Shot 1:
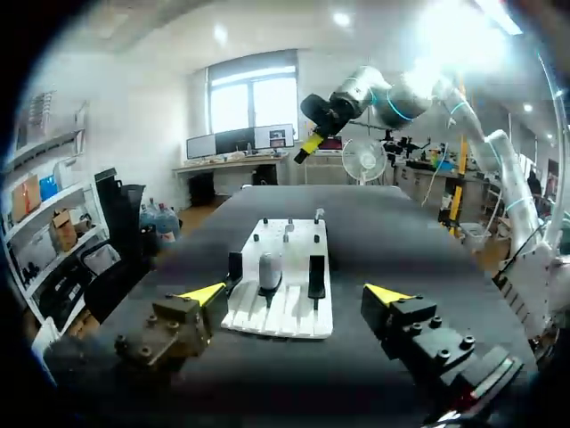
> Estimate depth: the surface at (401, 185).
Roughly 5.3ft.
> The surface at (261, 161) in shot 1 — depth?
It's 7.3ft away.
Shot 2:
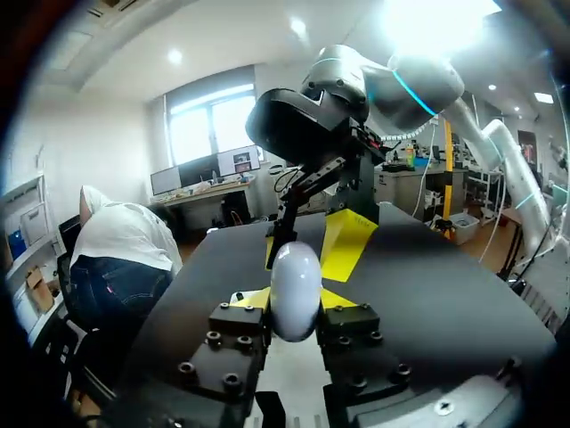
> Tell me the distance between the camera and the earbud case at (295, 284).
Approximately 0.3ft.
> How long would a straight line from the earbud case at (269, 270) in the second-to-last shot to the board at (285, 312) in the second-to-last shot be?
I'd say 0.2ft.
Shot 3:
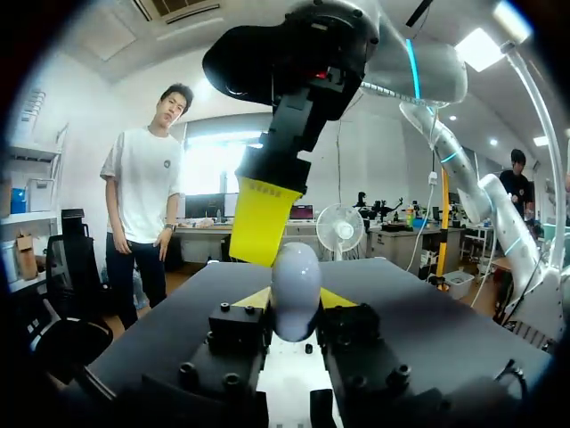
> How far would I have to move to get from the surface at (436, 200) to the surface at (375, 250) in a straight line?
Roughly 7.5ft in a straight line.
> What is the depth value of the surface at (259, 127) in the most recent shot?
Roughly 9.3ft from the viewpoint.
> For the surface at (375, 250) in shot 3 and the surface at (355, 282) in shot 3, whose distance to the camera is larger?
It would be the surface at (375, 250) in shot 3.
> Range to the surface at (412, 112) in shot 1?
Approximately 1.1ft.
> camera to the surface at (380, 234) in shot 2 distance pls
Maybe 1.4ft.
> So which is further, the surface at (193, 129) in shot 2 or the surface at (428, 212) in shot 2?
The surface at (193, 129) in shot 2, by depth.
